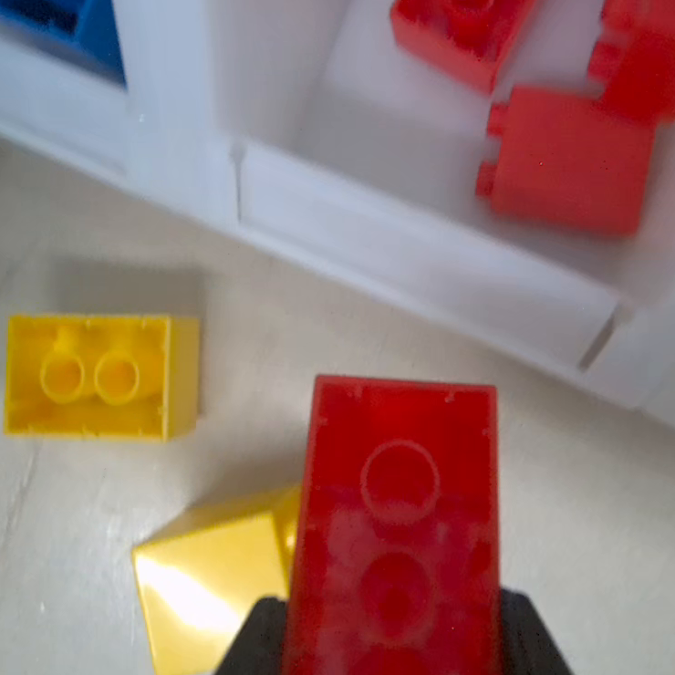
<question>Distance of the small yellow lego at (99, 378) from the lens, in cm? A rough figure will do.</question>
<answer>About 17 cm.</answer>
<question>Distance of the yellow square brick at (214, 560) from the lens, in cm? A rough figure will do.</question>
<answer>About 16 cm.</answer>
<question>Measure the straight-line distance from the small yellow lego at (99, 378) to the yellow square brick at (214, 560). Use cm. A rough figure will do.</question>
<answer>My estimate is 6 cm.</answer>
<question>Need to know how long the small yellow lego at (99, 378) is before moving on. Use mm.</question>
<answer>It's about 53 mm long.</answer>
